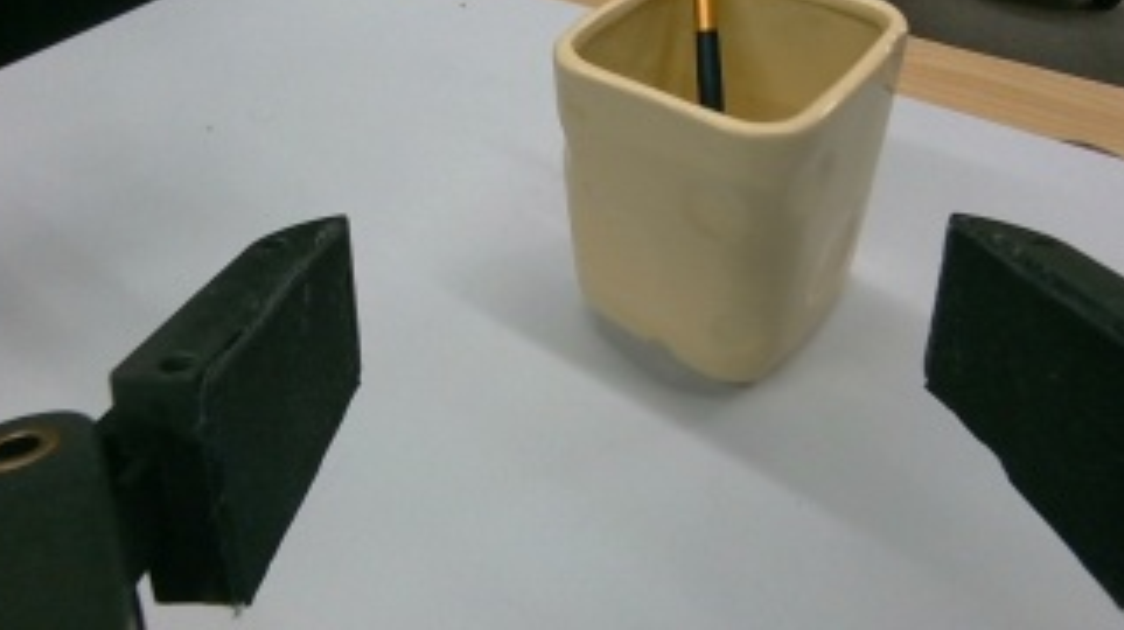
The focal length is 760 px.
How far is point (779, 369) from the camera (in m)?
0.257
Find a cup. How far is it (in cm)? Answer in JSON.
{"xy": [716, 197], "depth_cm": 19.6}
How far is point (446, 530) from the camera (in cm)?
22.4
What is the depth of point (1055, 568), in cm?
20.2
